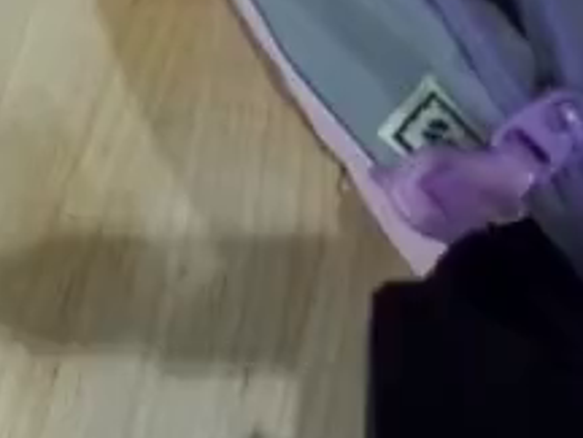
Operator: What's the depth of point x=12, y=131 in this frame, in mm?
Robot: 261 millimetres.
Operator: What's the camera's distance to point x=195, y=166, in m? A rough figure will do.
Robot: 0.26 metres.
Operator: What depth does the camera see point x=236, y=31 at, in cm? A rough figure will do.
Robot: 27 centimetres.
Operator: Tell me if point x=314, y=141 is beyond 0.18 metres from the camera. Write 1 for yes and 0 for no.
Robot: 1
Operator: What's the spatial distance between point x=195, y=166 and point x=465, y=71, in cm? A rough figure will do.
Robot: 11 centimetres.
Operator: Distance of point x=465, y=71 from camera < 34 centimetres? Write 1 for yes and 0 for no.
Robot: 1
